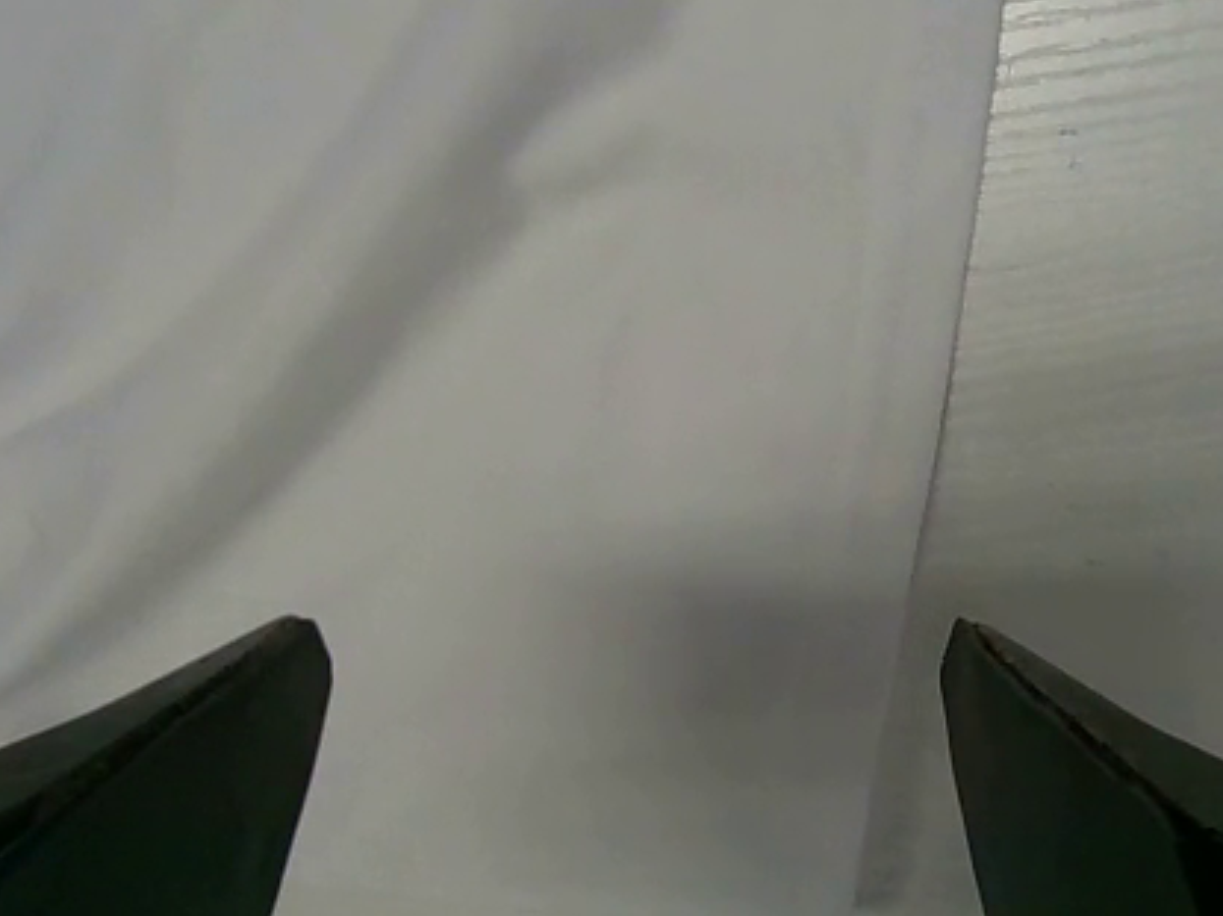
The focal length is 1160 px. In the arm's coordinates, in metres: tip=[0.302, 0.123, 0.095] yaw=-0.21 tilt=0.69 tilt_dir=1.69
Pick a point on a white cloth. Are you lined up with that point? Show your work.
White cloth: pixel (396, 222)
Where the gripper would land if lowered straight down: (763, 508)
Gap right in the picture ≈ -0.076 m
Gap up in the picture ≈ 0.054 m
Picture right, in the arm's axes = (cos(yaw), sin(yaw)) = (cos(-0.21), sin(-0.21)) = (0.978, -0.208)
Picture up, in the arm's axes = (-sin(yaw), cos(yaw)) = (0.208, 0.978)
Move = gap right × picture right + gap up × picture up = -0.076 × (0.978, -0.208) + 0.054 × (0.208, 0.978) = (-0.063, 0.069) m
Goal = tip + move = (0.302, 0.123) + (-0.063, 0.069) = (0.239, 0.192) m
Distance to move = √((-0.063)² + 0.069²) = 0.093 m
Lined up (within 0.02 m)? 0.093 ≥ 0.02, so no
